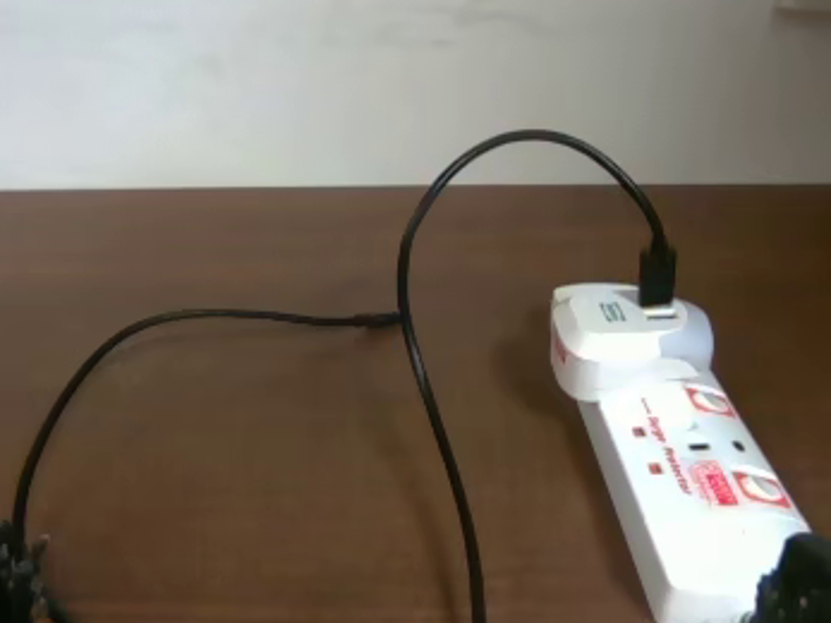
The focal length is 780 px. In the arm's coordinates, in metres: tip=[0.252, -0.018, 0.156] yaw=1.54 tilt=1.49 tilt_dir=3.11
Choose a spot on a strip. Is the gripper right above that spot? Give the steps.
Strip: pixel (688, 487)
Going straight down, the gripper lands: below the image
Error right in the image ≈ 0.109 m
Error up in the image ≈ 0.157 m
Image right, in the arm's axes = (cos(yaw), sin(yaw)) = (cos(1.54), sin(1.54)) = (0.031, 1.000)
Image up, in the arm's axes = (-sin(yaw), cos(yaw)) = (-1.000, 0.031)
Move = error right · image right + error up · image up = 0.109 · (0.031, 1.000) + 0.157 · (-1.000, 0.031) = (-0.154, 0.114) m
New position = tip + move = (0.252, -0.018) + (-0.154, 0.114) = (0.098, 0.096) m
Length of the move = √((-0.154)² + 0.114²) = 0.192 m
Lined up (within 0.02 m)? 0.192 ≥ 0.02, so no
